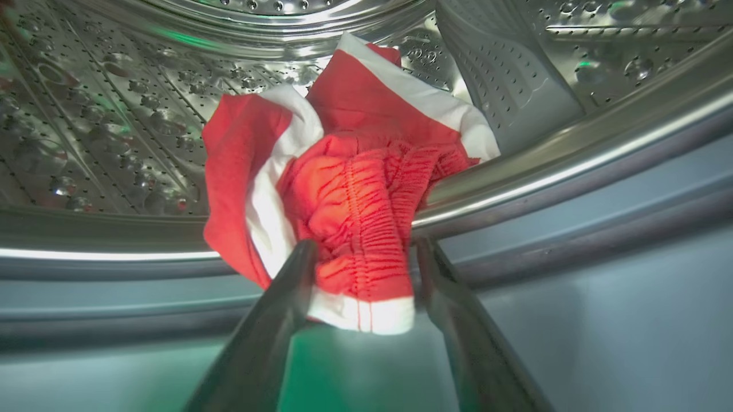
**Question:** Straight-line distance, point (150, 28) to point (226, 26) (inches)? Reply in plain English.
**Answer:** approx 2.9 inches

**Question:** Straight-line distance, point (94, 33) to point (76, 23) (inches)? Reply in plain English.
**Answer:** approx 0.6 inches

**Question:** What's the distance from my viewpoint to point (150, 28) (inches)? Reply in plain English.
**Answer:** It's 10.7 inches away.

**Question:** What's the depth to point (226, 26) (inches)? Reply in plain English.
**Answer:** I'd say 11.4 inches.

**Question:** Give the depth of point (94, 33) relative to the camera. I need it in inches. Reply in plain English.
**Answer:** Around 9.7 inches.

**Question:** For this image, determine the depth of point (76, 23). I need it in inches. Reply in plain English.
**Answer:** About 9.4 inches from the camera.

